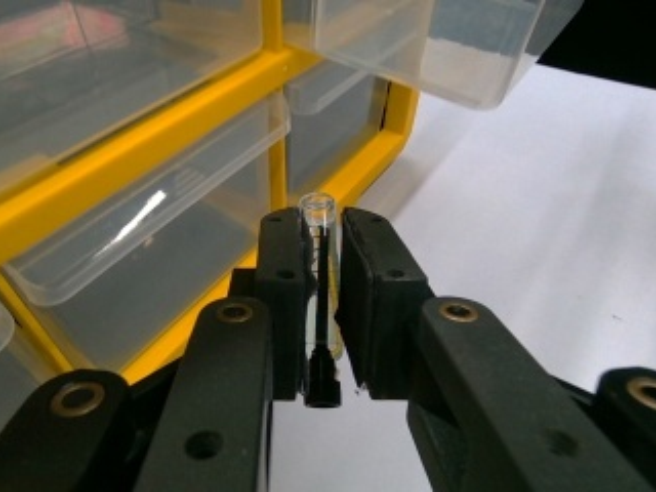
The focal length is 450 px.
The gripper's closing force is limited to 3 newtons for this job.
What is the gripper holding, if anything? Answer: It is holding a small clear tube with a dark, thin strip visible along it.
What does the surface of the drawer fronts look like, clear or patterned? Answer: Clear and smooth
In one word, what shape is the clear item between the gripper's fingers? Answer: Cylindrical
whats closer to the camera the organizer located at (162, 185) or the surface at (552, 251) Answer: I'd say the organizer located at (162, 185).
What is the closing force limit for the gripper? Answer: 3 newtons
